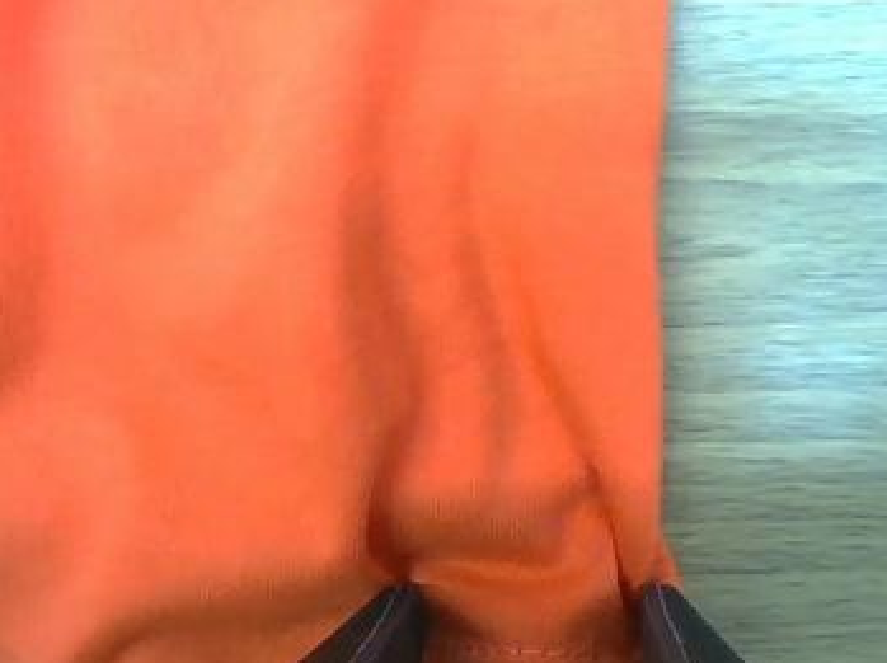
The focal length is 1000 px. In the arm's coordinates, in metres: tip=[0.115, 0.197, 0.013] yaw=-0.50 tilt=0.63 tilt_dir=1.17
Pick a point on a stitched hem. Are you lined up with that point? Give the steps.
Stitched hem: pixel (512, 656)
Going straight down, the gripper lands at: (529, 610)
Error right in the picture ≈ -0.004 m
Error up in the picture ≈ -0.008 m
Picture right, in the arm's axes = (cos(yaw), sin(yaw)) = (cos(-0.50), sin(-0.50)) = (0.878, -0.479)
Picture up, in the arm's axes = (-sin(yaw), cos(yaw)) = (0.479, 0.878)
Move = error right * picture right + error up * picture up = -0.004 * (0.878, -0.479) + (-0.008) * (0.479, 0.878) = (-0.007, -0.005) m
Goal = tip + move = (0.115, 0.197) + (-0.007, -0.005) = (0.108, 0.192) m
Length of the move = sqrt((-0.007)^2 + (-0.005)^2) = 0.009 m
Lined up (within 0.02 m)? 0.009 < 0.02, so yes
